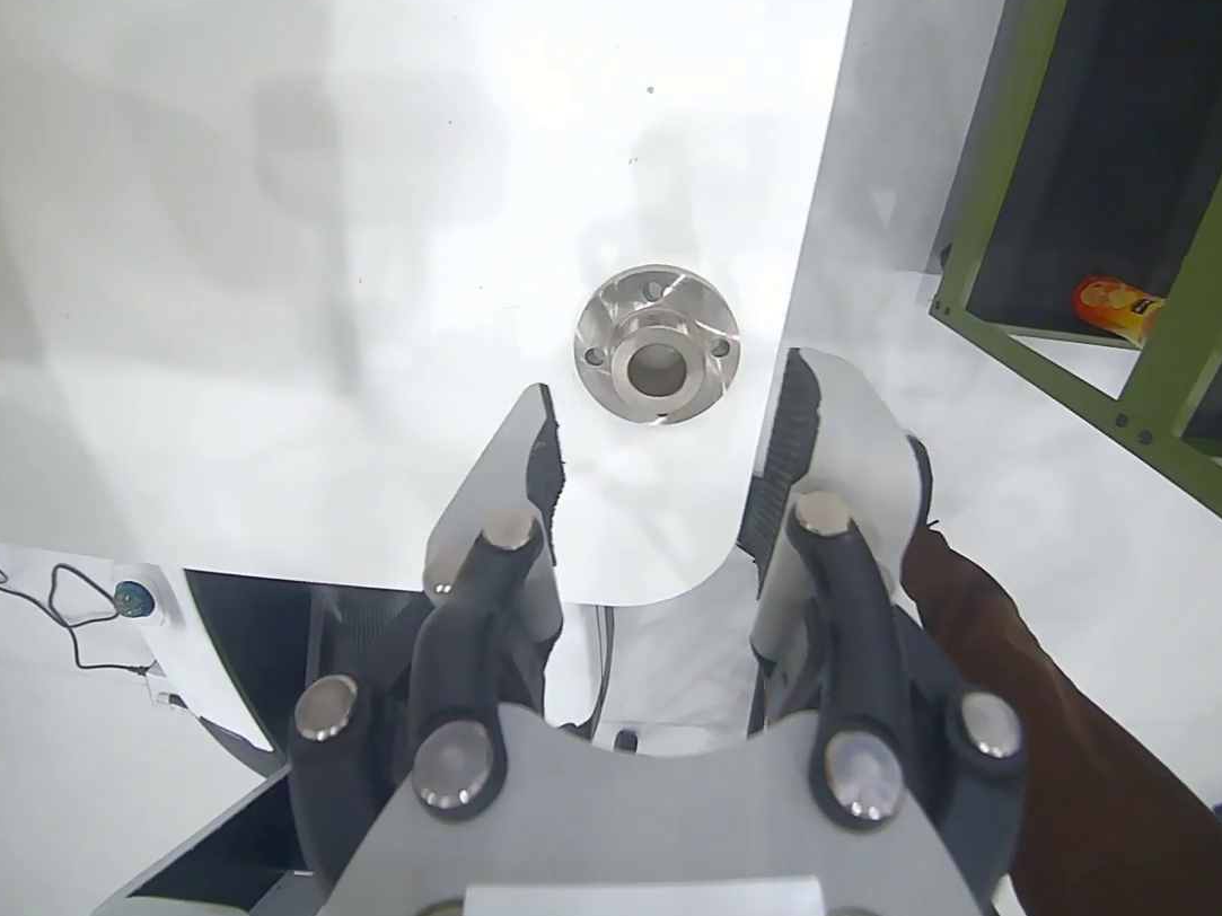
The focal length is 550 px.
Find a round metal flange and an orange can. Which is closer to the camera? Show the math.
Round metal flange: at (659, 345), depth ≈ 17.2 cm
Orange can: at (1110, 305), depth ≈ 64.2 cm
Comparison: 17.2 < 64.2
Closer to the camera: round metal flange
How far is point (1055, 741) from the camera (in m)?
0.53
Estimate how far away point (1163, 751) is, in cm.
140.1
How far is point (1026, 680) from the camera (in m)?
0.59
